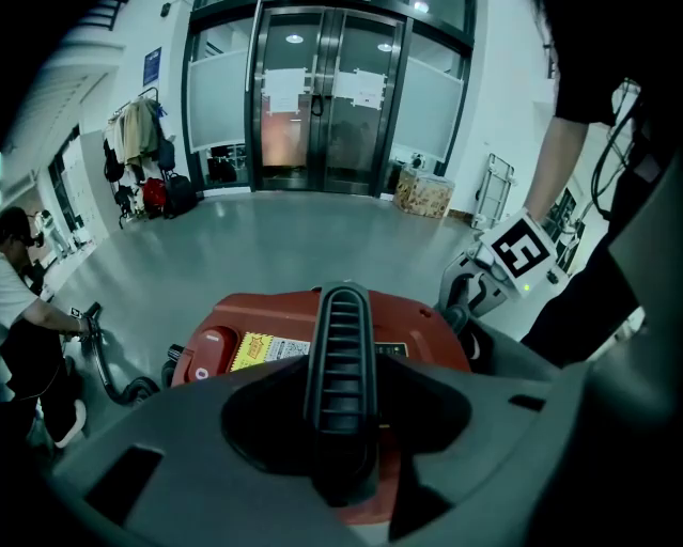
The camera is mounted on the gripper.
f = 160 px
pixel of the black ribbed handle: [339, 363]
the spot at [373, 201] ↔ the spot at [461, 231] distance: 1.19 metres
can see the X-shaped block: false
